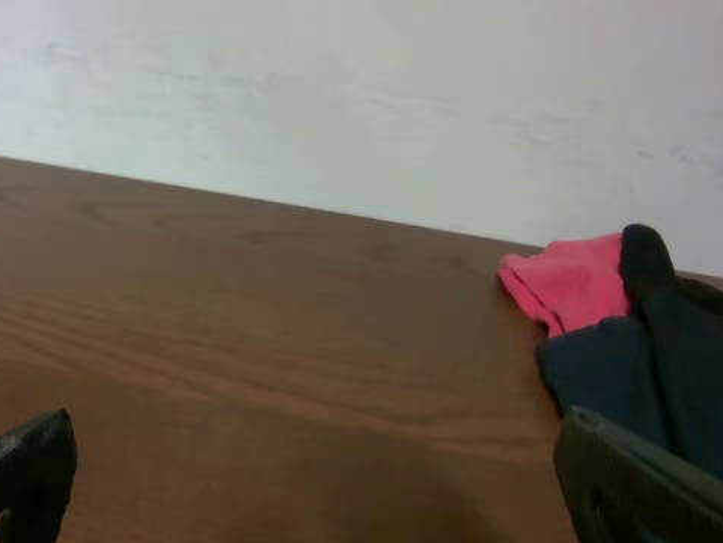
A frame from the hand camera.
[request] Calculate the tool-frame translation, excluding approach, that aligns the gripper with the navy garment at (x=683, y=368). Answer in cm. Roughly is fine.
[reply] Right: 25 centimetres, down: 13 centimetres
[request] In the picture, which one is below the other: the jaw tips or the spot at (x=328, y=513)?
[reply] The spot at (x=328, y=513)
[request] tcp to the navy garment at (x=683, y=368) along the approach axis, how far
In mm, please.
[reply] 199 millimetres
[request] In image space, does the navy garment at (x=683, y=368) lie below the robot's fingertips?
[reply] No
